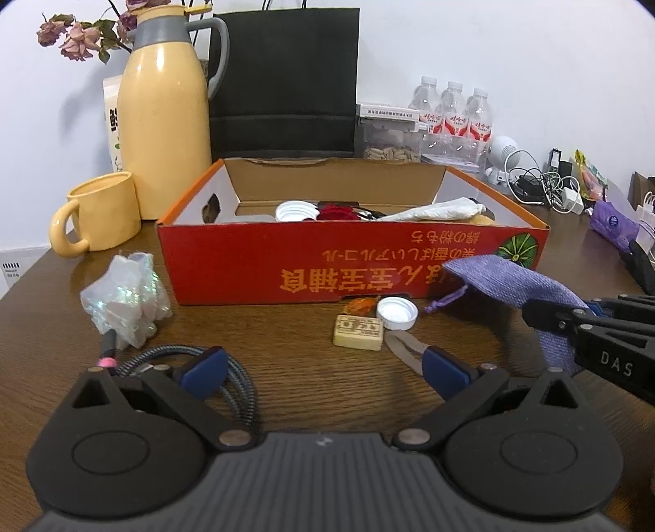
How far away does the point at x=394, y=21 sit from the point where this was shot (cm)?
45.4
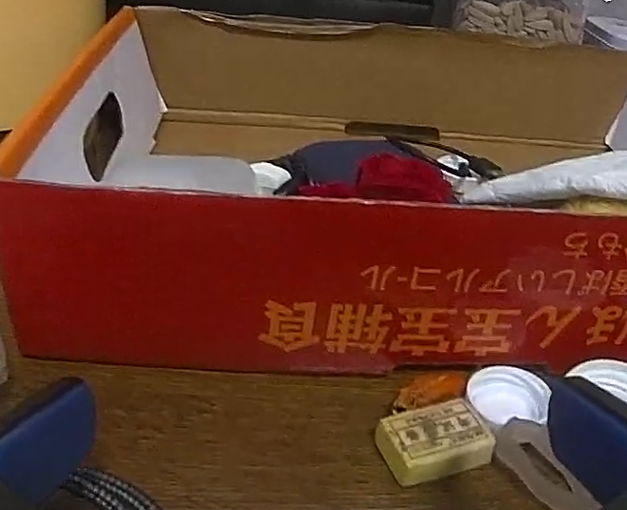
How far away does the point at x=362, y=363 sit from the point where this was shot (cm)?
23.8
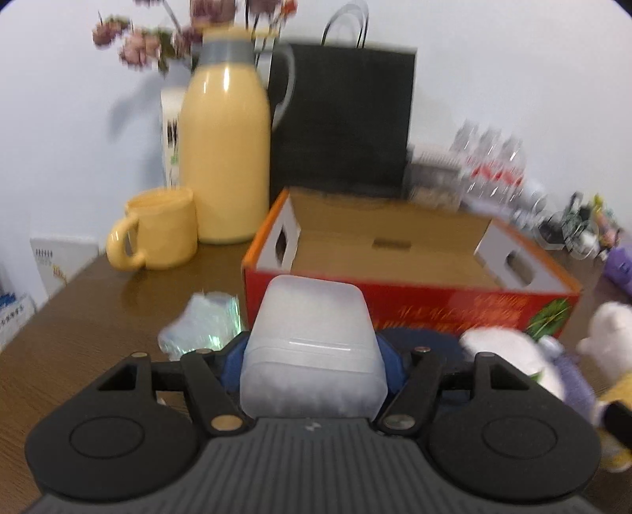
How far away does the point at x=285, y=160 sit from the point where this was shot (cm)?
50.1
